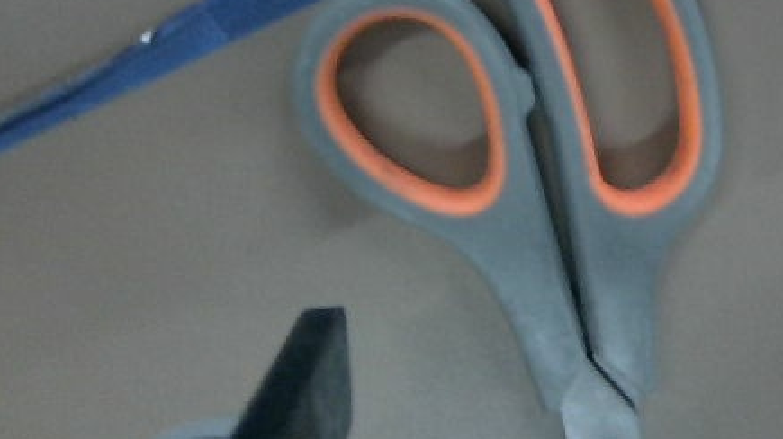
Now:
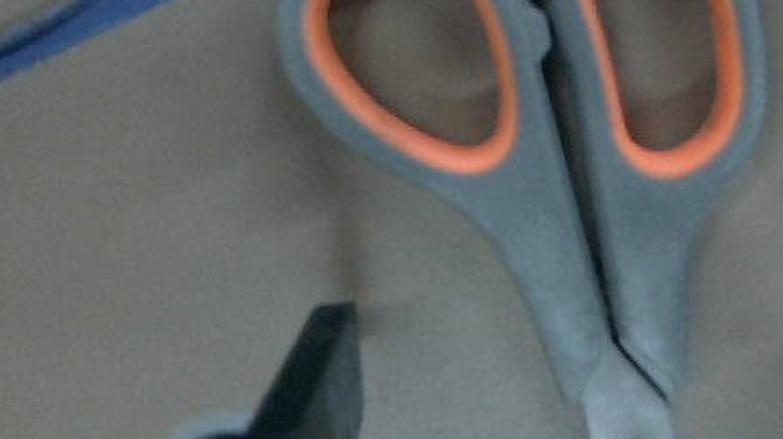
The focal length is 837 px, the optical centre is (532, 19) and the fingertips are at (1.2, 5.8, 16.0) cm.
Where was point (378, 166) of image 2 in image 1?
[382, 210]
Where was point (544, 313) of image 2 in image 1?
[527, 335]
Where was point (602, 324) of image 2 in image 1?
[578, 343]
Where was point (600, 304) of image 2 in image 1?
[576, 326]
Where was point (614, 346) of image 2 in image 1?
[589, 361]
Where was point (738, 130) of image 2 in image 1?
[698, 174]
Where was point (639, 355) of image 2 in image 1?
[611, 369]
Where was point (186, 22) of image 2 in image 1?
[206, 83]
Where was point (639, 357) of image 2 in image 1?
[611, 371]
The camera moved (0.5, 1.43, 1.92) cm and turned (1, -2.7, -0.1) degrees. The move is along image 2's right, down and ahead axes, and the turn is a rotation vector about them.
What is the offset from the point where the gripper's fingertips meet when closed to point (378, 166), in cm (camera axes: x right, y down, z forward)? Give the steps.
Same point in image 1: (382, 210)
Lens distortion: small
With the camera's turn undone = (382, 210) rotated by (-1, 2.7, 0.1) degrees = (422, 224)
Shift in y = 224 - 166 = 58 px
Pixels from centre = 224 - 19 = 205 px
Depth = (focal length · move down - pixels from centre · move ahead) / shift = (837 · 1.43 - 205 · 1.92) / 58 = (1196.91 - 393.6) / 58 = 803.31 / 58 = 13.9 cm
Right of the camera = (x - centre x) · depth / focal length = (378 - 532) · 13.9 / 837 = -2.6 cm
Down from the camera = (y - centre y) · depth / focal length = (166 - 19) · 13.9 / 837 = 2.4 cm
From the fingertips = (right, down, depth) - fingertips = (-2.6, 2.4, 13.9) - (1.2, 5.8, 16.0) = (-3.8, -3.4, -2.1) cm
Between the fingers? no
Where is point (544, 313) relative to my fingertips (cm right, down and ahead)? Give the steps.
Same point in image 1: (527, 335)
Lens distortion: small
With the camera's turn undone = (527, 335) rotated by (-1, 2.7, 0.1) degrees = (566, 352)
Shift in y = 352 - 313 = 39 px
Pixels from centre = 352 - 19 = 333 px
Depth = (focal length · move down - pixels from centre · move ahead) / shift = (837 · 1.43 - 333 · 1.92) / 39 = (1196.91 - 639.36) / 39 = 557.55 / 39 = 14.3 cm
Right of the camera = (x - centre x) · depth / focal length = (544 - 532) · 14.3 / 837 = 0.2 cm
Down from the camera = (y - centre y) · depth / focal length = (313 - 19) · 14.3 / 837 = 5.0 cm
From the fingertips = (right, down, depth) - fingertips = (0.2, 5.0, 14.3) - (1.2, 5.8, 16.0) = (-1.0, -0.8, -1.7) cm
Between the fingers? yes
